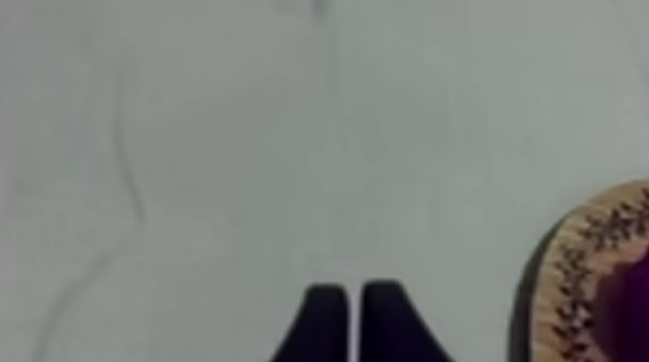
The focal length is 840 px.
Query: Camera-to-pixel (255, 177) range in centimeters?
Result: 39.0 centimeters or so.
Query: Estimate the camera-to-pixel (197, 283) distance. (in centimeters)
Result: Roughly 34.2 centimeters from the viewpoint.
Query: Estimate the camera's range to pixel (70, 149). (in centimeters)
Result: I'd estimate 37.4 centimeters.
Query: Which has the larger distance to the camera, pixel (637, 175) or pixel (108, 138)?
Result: Pixel (637, 175), it's more distant.
